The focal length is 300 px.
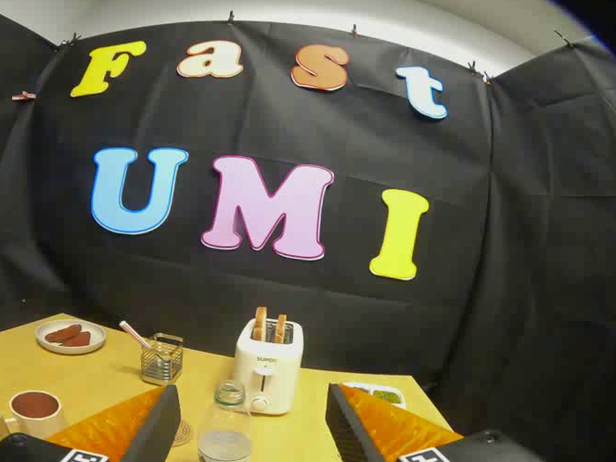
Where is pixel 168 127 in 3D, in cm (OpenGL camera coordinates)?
(-42.9, 39.8, -85.7)

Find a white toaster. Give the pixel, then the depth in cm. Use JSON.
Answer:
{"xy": [268, 365], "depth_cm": 46.5}

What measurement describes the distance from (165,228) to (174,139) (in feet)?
1.080

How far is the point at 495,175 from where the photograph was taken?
3.070ft

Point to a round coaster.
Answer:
[182, 432]

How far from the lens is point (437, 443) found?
7.3 cm

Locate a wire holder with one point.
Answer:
[161,358]

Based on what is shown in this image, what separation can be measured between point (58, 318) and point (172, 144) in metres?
0.756

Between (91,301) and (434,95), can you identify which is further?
(434,95)

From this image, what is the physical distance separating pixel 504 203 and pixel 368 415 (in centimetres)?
105.0

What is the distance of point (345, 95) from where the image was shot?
36.57 inches

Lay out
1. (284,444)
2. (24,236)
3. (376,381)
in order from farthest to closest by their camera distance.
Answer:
(24,236)
(376,381)
(284,444)

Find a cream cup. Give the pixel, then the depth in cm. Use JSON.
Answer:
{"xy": [34, 413], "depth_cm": 20.5}

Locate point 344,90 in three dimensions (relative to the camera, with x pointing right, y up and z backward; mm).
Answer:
(143, 549, -931)

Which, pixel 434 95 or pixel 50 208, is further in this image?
pixel 434 95

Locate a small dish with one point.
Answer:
(378,394)

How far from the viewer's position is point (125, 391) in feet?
1.438

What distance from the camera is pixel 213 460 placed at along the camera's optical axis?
19.9 cm

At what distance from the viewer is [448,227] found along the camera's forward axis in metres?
0.917

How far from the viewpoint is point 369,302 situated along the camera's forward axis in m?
0.864

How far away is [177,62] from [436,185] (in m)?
1.025

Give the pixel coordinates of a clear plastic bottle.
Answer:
(224, 444)

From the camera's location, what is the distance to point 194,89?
879 millimetres
